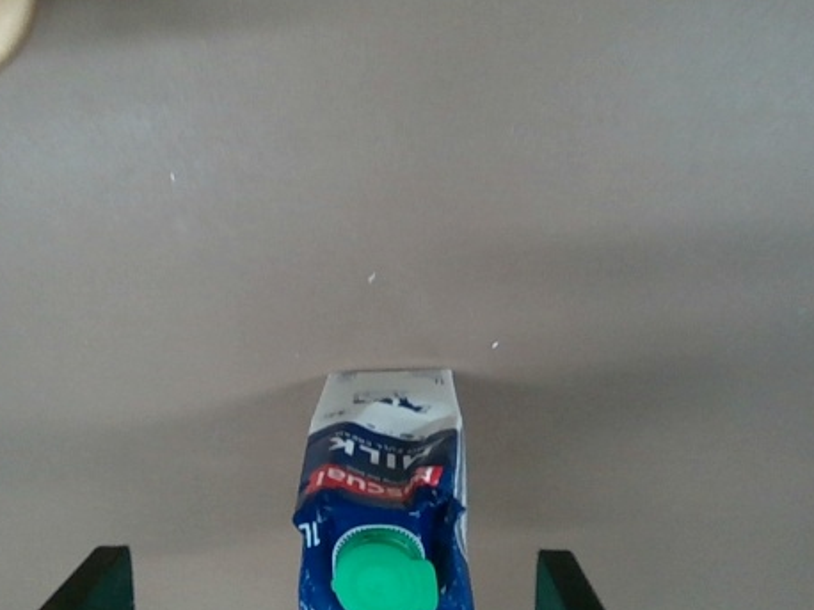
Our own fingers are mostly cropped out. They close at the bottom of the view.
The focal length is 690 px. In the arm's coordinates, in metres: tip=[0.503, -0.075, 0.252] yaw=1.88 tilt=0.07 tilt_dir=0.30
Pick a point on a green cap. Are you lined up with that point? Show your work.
Green cap: pixel (384, 584)
Where the gripper would land: (354, 412)
Error right in the picture: about 0.012 m
Error up in the picture: about -0.031 m
Picture right, in the arm's axes = (cos(yaw), sin(yaw)) = (cos(1.88), sin(1.88)) = (-0.304, 0.953)
Picture up, in the arm's axes = (-sin(yaw), cos(yaw)) = (-0.953, -0.304)
Move = error right * picture right + error up * picture up = 0.012 * (-0.304, 0.953) + (-0.031) * (-0.953, -0.304) = (0.026, 0.021) m
Target = tip + move = (0.503, -0.075) + (0.026, 0.021) = (0.529, -0.054) m
Length of the move = sqrt(0.026^2 + 0.021^2) = 0.033 m
Lined up (within 0.02 m)? 0.033 >= 0.02, so no
